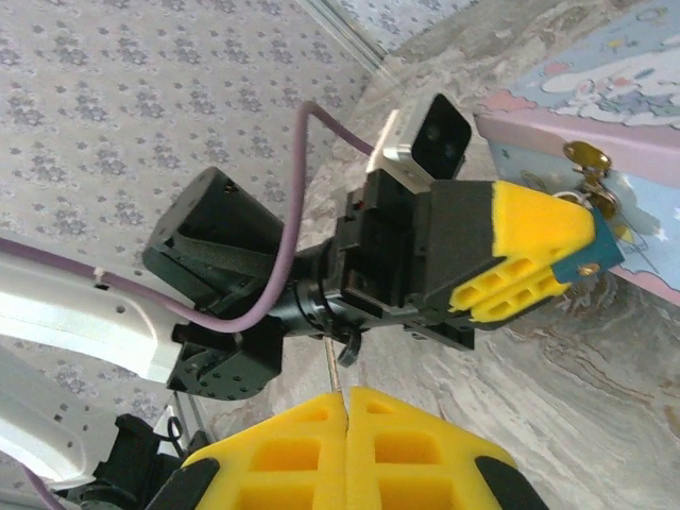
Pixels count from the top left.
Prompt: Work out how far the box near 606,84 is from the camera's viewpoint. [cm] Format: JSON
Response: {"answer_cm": 18.1}

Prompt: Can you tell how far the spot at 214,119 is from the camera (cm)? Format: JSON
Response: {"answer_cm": 74.6}

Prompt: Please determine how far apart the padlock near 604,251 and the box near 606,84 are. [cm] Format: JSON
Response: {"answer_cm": 8.0}

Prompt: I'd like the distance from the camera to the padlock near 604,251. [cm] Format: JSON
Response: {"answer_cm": 15.6}

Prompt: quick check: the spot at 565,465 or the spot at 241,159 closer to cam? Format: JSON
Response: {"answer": "spot at 565,465"}

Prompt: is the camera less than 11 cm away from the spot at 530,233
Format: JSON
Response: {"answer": false}

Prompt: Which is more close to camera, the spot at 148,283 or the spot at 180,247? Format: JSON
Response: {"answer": "spot at 180,247"}

